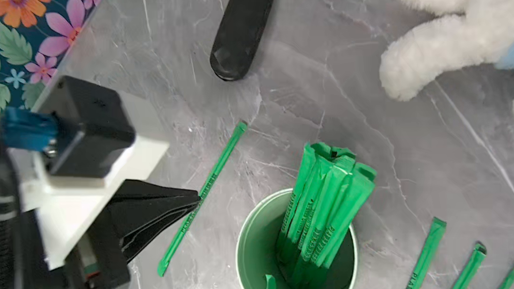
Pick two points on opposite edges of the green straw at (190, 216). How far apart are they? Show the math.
Physical span ≈ 23.8 cm
Edge pixels: (158, 274), (244, 122)
Span in the image = sqrt((244 - 158)^2 + (274 - 122)^2) = 175 px
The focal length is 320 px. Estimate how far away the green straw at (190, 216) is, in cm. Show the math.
Distance = focal length * physical span / span in the image = 320 * 23.8 / 175 = 43.5 cm
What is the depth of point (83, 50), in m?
0.586
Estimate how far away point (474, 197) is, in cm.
37.6
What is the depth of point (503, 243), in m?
0.360
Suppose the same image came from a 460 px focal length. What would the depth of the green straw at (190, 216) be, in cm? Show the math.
Distance = focal length * physical span / span in the image = 460 * 23.8 / 175 = 62.6 cm
